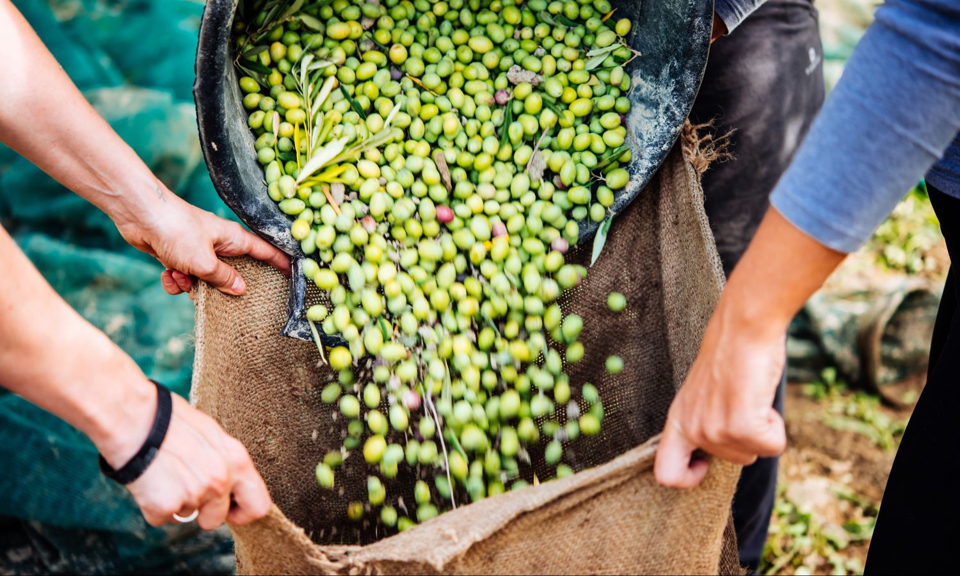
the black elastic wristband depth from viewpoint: 24 in
